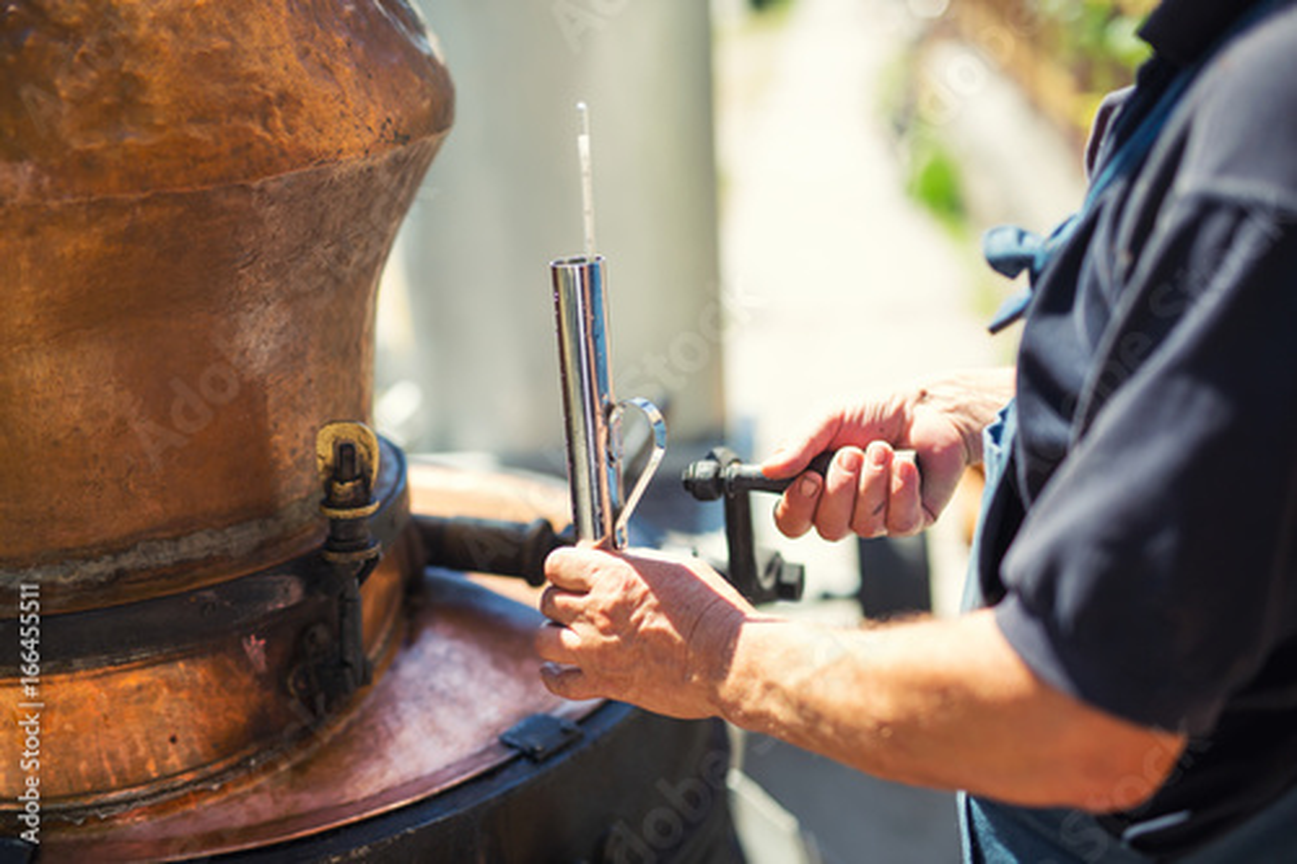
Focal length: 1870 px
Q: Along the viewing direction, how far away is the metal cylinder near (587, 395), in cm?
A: approximately 105.4 cm
